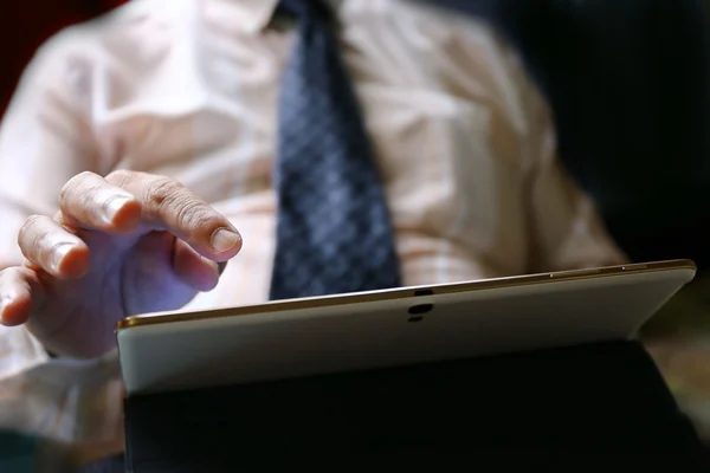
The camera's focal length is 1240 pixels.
(1) How long is the tablet computer in reality in inches? Roughly is fine. Just the number.
Solution: 10
(2) What's the depth of the tablet computer in this frame in inches? Roughly is fine. Just the number.
Solution: 21
